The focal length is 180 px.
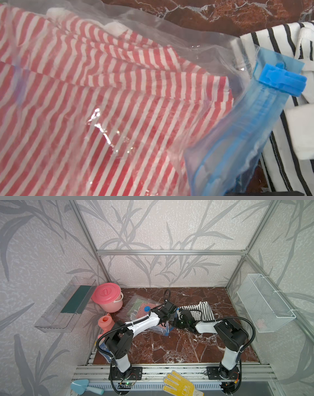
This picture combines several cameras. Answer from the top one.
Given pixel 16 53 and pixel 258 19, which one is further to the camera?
pixel 258 19

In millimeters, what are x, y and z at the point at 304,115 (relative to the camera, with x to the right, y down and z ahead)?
(85, 9, 91)

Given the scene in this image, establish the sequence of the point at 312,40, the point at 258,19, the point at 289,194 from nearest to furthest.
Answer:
the point at 289,194, the point at 312,40, the point at 258,19

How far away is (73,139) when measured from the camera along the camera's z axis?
18.8cm

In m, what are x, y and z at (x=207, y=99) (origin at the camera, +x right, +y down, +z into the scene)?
(0.051, 0.001, 0.179)

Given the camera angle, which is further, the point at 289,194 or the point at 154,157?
the point at 154,157

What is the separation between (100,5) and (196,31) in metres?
0.113

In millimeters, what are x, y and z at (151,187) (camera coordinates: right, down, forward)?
(-3, 79, 176)

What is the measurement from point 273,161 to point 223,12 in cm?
17.7

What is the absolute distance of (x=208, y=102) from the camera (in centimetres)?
17.8

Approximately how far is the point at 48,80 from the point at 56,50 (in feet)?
0.089

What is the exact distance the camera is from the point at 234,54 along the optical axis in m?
0.199

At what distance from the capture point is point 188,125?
0.588 ft

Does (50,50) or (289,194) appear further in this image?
(50,50)

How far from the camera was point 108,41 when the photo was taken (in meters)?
0.196

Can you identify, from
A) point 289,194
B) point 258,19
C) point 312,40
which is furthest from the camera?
point 258,19

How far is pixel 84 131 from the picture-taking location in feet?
0.618

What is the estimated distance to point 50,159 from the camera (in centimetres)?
18.6

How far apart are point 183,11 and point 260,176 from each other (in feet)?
0.663

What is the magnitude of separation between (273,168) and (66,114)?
0.211 m

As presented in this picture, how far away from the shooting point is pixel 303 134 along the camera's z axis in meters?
0.091

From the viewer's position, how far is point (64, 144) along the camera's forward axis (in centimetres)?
18.8

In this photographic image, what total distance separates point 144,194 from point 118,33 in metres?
0.148
